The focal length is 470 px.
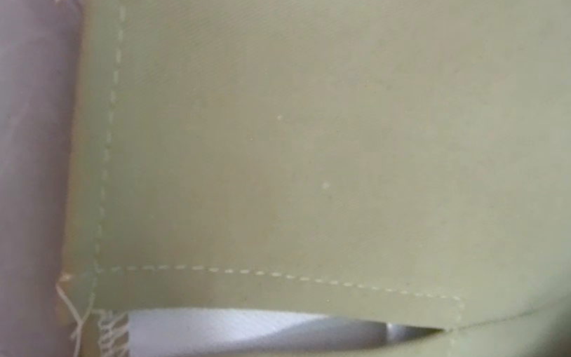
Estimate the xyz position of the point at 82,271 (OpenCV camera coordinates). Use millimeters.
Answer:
(-39, 17, 84)

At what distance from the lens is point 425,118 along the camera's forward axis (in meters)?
0.11

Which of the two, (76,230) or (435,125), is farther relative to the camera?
(435,125)

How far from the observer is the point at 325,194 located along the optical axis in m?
0.10

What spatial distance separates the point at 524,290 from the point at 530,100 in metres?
0.04

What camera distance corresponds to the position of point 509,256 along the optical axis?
0.12 metres

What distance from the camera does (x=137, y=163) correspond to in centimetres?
8.7

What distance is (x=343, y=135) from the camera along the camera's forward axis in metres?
0.10

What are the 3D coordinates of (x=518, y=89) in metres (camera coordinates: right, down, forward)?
(0.047, -0.017, 0.118)

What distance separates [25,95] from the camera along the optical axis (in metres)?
0.08

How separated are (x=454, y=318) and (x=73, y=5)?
0.10 metres

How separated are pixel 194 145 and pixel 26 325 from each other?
47mm

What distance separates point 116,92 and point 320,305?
60 mm

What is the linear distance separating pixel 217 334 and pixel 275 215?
26mm

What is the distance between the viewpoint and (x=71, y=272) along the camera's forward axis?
8.3cm

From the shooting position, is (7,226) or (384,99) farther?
(384,99)

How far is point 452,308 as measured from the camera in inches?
4.62

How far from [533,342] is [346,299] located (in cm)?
5.3

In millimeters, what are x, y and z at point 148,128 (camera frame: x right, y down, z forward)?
(-26, -9, 87)

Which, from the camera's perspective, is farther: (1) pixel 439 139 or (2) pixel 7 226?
(1) pixel 439 139

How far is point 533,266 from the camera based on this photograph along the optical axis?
124 millimetres
